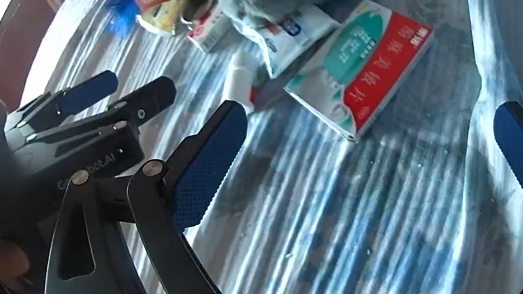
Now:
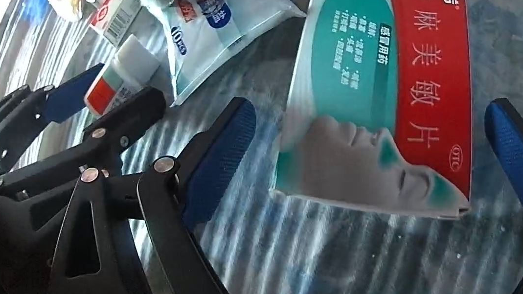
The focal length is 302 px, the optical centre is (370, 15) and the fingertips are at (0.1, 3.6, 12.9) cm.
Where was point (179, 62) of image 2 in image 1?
[272, 57]
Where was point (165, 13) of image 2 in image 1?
[258, 31]
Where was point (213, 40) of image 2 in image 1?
[292, 43]
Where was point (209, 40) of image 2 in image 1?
[290, 43]
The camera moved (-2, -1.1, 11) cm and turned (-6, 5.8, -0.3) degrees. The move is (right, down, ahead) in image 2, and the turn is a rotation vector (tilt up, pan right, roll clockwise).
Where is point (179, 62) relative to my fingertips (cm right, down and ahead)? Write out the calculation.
Same point in image 1: (272, 57)
Lens distortion: too large to triangulate
Depth by eye ≈ 11.1 cm
Right of the camera ≈ -8.3 cm
Down from the camera ≈ 2.1 cm
From the fingertips = (right, down, depth) - fingertips = (-8.3, 2.1, 11.1) - (0.1, 3.6, 12.9) = (-8.4, -1.5, -1.8) cm
Between the fingers? no
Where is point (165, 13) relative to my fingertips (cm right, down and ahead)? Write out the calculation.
Same point in image 1: (258, 31)
Lens distortion: too large to triangulate
Depth by eye ≈ 12.3 cm
Right of the camera ≈ -10.1 cm
Down from the camera ≈ -0.1 cm
From the fingertips = (right, down, depth) - fingertips = (-10.1, -0.1, 12.3) - (0.1, 3.6, 12.9) = (-10.2, -3.7, -0.6) cm
Between the fingers? no
